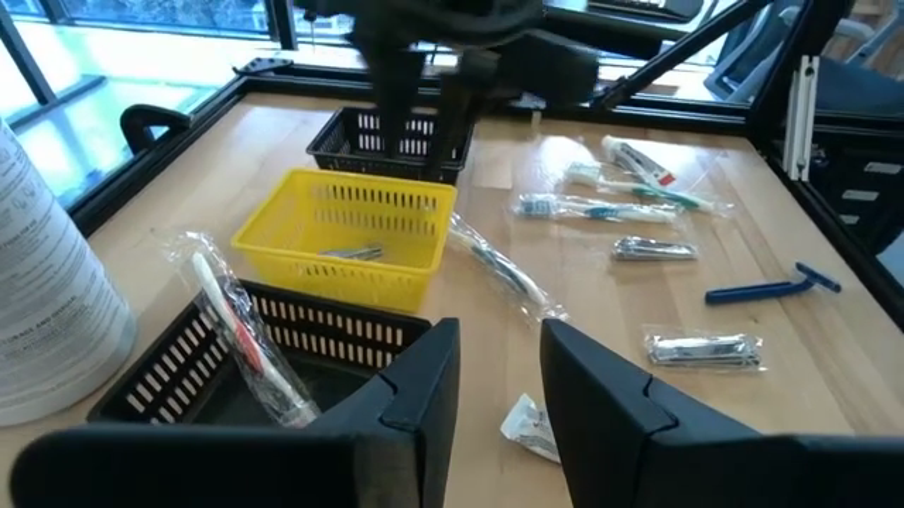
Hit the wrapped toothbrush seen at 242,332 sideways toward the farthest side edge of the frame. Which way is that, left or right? right
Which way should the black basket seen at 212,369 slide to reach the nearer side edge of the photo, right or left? left
